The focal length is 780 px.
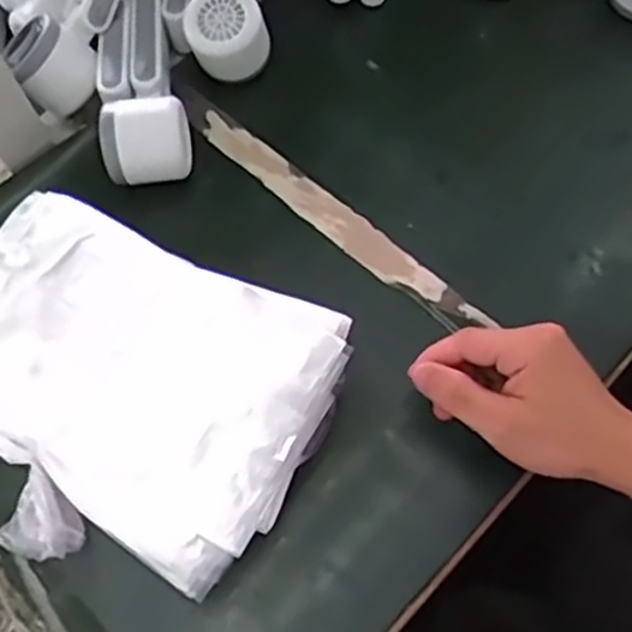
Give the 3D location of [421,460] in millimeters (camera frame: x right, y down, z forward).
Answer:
(64, 87, 479)

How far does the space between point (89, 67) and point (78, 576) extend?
361mm

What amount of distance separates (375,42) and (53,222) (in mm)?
294

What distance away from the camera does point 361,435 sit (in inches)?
19.10

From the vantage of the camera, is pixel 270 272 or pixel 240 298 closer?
pixel 240 298

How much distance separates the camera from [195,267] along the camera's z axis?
0.49 meters

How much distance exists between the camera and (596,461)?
1.375 feet

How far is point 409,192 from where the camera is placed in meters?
0.59

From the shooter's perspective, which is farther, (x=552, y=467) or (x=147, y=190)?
(x=147, y=190)

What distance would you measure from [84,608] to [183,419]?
0.12m

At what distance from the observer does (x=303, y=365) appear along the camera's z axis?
457 millimetres

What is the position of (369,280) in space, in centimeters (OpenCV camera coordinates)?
(3.6, -2.4, 53.2)

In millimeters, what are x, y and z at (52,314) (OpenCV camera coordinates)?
(-157, -1, 471)

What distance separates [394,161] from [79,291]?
256 mm

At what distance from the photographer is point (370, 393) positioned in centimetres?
49.7

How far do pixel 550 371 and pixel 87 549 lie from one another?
0.921 ft

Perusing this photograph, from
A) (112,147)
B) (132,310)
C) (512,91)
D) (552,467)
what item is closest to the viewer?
(552,467)

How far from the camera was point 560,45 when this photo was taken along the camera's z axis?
1.970 ft

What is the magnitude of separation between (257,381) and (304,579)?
11.4 centimetres

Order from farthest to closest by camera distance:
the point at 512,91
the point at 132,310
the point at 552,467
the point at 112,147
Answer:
the point at 512,91
the point at 112,147
the point at 132,310
the point at 552,467

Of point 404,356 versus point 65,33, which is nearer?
point 404,356

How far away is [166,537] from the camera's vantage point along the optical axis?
1.382 feet

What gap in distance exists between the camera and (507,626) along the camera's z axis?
708 mm
